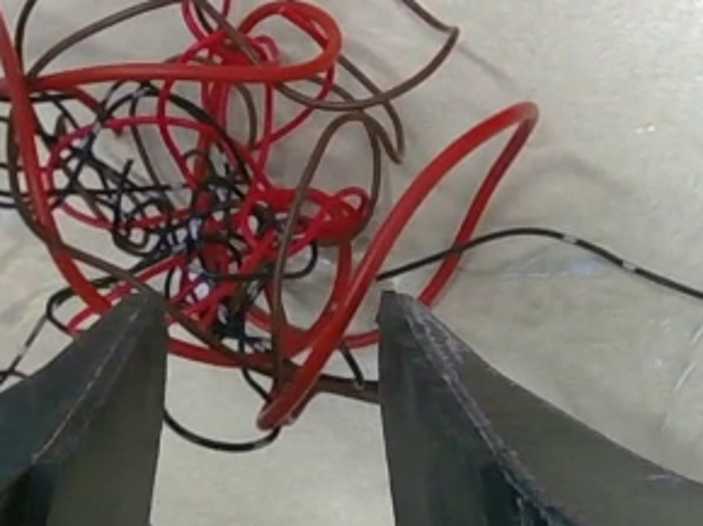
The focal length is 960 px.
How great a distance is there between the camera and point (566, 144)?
0.221 meters

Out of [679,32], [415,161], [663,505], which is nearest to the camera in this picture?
[663,505]

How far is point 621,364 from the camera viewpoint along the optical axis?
0.734ft

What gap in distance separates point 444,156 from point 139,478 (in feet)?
0.389

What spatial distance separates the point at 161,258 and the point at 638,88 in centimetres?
12.2

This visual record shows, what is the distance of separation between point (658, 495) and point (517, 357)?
15.8 cm

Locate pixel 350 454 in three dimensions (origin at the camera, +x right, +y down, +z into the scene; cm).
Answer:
(-0.1, 4.8, 24.6)

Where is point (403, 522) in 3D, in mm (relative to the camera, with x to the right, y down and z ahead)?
(6, 32, 123)

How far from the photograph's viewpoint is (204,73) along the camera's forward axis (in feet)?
0.629

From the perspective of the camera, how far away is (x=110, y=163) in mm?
253

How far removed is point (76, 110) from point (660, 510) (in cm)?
21.6

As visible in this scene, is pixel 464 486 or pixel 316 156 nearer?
pixel 464 486

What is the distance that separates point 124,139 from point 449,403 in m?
0.174

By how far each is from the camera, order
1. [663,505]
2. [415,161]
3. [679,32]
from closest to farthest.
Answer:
[663,505] < [679,32] < [415,161]

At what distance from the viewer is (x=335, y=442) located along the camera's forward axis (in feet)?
0.809

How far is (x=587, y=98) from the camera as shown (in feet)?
0.716

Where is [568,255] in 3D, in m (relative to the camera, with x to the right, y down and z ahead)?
(0.049, -0.002, 0.224)

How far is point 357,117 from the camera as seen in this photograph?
232mm

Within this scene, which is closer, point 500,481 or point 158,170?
point 500,481

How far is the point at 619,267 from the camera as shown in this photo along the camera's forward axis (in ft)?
0.725

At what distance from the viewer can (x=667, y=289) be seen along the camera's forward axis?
0.718ft

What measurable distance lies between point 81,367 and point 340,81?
141 millimetres

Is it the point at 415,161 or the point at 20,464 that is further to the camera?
the point at 415,161
